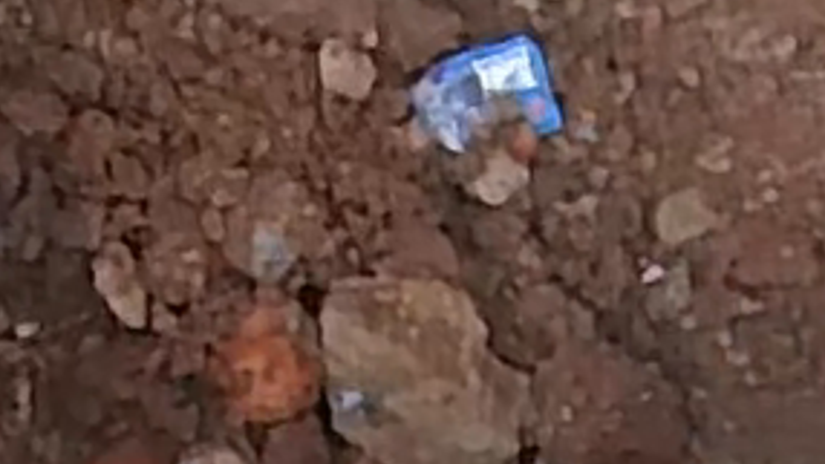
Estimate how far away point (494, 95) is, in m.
1.176
